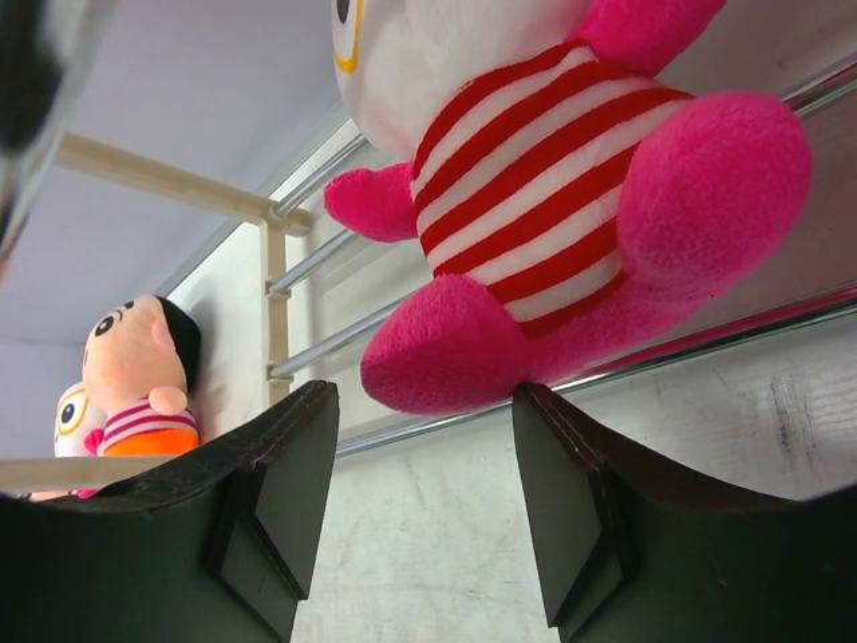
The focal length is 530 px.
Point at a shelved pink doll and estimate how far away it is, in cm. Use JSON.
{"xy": [581, 200], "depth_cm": 12.4}
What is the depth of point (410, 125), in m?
0.159
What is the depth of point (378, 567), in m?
0.276
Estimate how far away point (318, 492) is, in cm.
12.8
